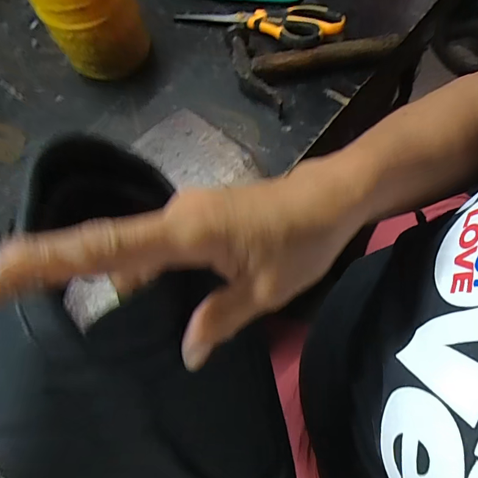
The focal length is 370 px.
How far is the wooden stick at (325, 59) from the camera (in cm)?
41.4
